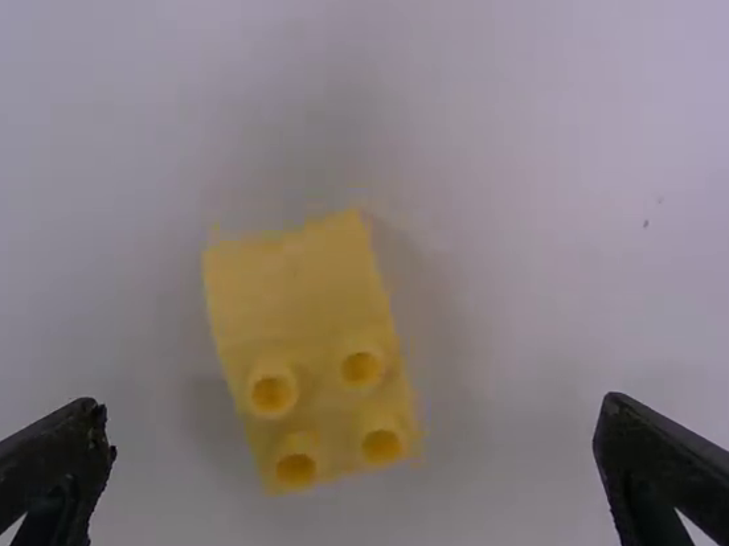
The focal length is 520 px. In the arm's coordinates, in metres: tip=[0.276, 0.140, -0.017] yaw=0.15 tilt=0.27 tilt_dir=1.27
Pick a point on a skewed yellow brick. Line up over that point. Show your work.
Skewed yellow brick: at (310, 324)
Going straight down, the gripper lands at: (352, 426)
Offset right in the image ≈ -0.007 m
Offset up in the image ≈ 0.021 m
Image right, in the arm's axes = (cos(yaw), sin(yaw)) = (cos(0.15), sin(0.15)) = (0.989, 0.149)
Image up, in the arm's axes = (-sin(yaw), cos(yaw)) = (-0.149, 0.989)
Move = offset right × image right + offset up × image up = -0.007 × (0.989, 0.149) + 0.021 × (-0.149, 0.989) = (-0.010, 0.020) m
Goal = tip + move = (0.276, 0.140) + (-0.010, 0.020) = (0.266, 0.160) m
Distance to move = √((-0.010)² + 0.020²) = 0.022 m
Already lined up (within 0.02 m)? 0.022 ≥ 0.02, so no
